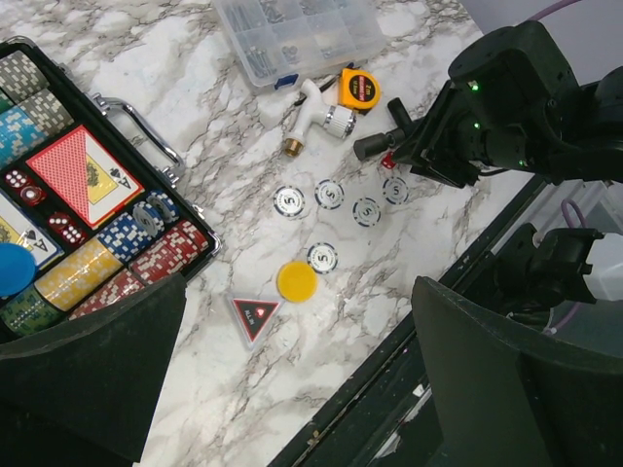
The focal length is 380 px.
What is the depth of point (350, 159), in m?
0.522
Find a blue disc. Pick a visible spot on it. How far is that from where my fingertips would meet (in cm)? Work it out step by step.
Where the fingertips would meet: at (297, 286), depth ≈ 14.9 cm
Blue disc: at (18, 268), depth ≈ 35.3 cm
Forward = object depth - fingertip depth = 35.3 - 14.9 = 20.4 cm
Right of the fingertips ≈ -27.1 cm
Down from the fingertips ≈ 0.9 cm
Straight-line distance = sqrt(forward^2 + right^2 + down^2) = sqrt(20.4^2 + (-27.1)^2 + 0.9^2) = 33.9 cm
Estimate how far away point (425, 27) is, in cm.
60.3
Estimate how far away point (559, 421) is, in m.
0.061
